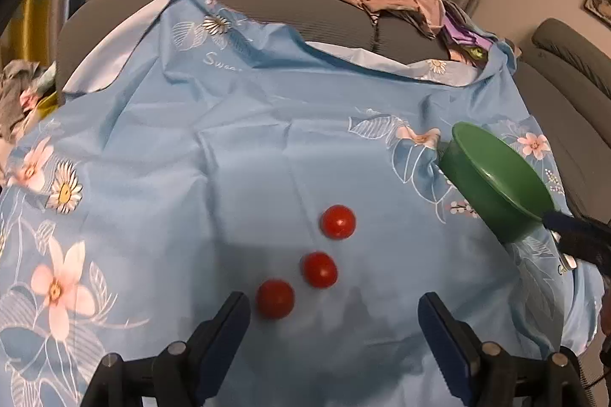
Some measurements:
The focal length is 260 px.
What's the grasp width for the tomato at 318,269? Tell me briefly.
The tomato at 318,269: about 2.6 centimetres.
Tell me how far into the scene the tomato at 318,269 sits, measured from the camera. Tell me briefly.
Depth: 19.7 centimetres.
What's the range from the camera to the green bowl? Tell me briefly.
26.4 centimetres from the camera.
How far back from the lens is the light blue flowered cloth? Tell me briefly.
It's roughly 19.0 centimetres from the lens.
